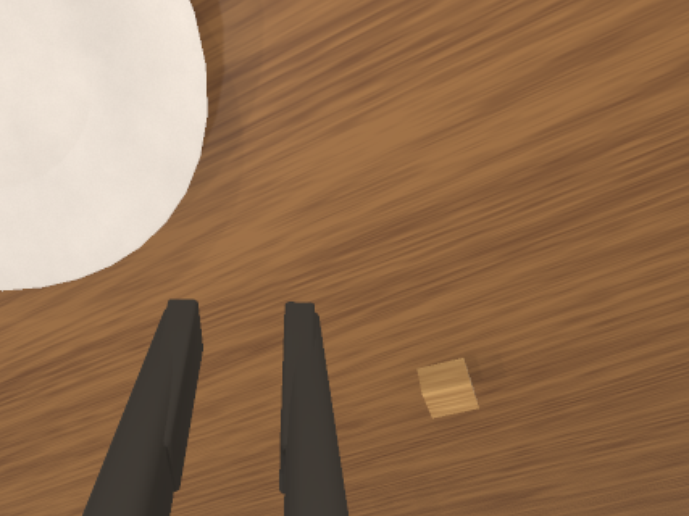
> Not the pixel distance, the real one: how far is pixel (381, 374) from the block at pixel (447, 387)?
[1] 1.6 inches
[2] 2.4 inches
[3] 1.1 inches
1
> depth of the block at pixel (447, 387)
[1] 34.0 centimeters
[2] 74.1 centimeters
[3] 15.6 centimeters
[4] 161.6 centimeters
1
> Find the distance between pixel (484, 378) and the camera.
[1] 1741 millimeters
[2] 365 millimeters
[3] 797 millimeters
2
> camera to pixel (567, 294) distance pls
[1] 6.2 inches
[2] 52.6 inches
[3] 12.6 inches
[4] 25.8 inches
3
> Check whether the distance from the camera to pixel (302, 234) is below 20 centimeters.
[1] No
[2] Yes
1
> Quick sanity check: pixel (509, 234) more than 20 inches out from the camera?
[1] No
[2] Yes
1
